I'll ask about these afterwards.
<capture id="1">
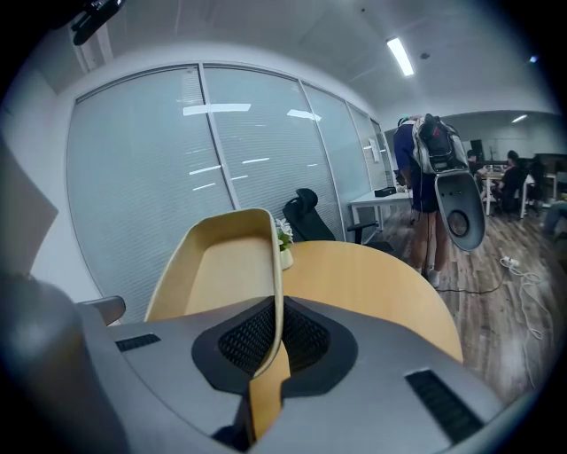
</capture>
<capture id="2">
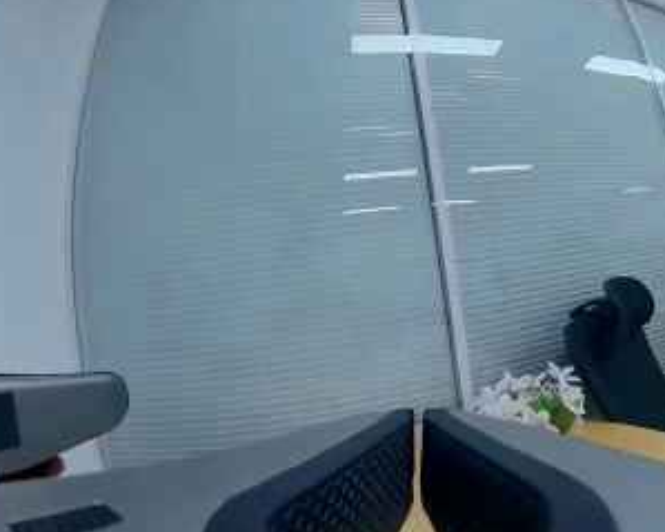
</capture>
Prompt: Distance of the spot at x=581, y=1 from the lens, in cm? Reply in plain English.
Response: I'd estimate 89 cm.

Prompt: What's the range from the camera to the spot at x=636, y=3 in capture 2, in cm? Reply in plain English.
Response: It's roughly 87 cm from the lens.

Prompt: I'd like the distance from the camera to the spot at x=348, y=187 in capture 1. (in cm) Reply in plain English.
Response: Maybe 151 cm.

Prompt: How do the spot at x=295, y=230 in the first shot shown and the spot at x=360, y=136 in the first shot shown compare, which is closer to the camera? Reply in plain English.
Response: The spot at x=295, y=230 in the first shot shown is nearer.

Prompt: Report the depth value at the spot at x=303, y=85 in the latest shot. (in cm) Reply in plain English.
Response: 93 cm from the camera.

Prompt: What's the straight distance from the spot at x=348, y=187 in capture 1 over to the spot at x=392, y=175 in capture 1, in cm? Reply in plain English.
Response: It's about 242 cm.

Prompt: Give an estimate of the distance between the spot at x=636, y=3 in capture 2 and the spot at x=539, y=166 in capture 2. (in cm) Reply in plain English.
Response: Best guess: 119 cm.

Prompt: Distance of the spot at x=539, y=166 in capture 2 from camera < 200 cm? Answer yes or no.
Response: Yes.

